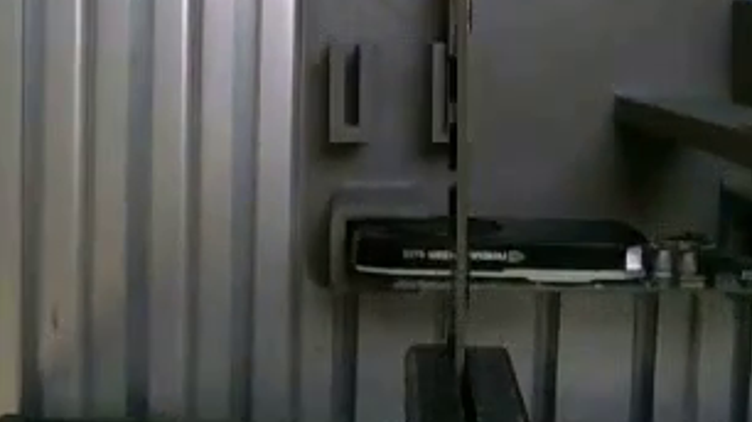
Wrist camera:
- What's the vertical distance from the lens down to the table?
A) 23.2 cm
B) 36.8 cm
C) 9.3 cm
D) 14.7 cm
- B
